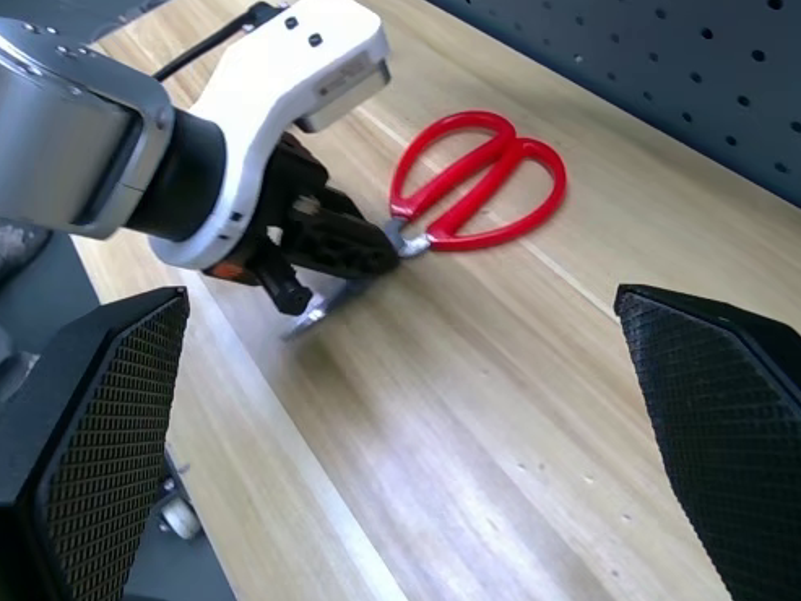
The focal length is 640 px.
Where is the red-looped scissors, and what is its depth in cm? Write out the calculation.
Position in the image: (502, 150)
Edges: (390, 190), (565, 168)
Apparent span = √((565 − 390)² + (190 − 168)²) = 176 px
True span ≈ 9.1 cm
Distance from the camera = focal length × true span ÷ apparent span = 640 × 9.1 ÷ 176 = 33.1 cm
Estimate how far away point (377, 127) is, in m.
0.39
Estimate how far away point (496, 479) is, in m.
0.25
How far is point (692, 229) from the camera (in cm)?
28.9
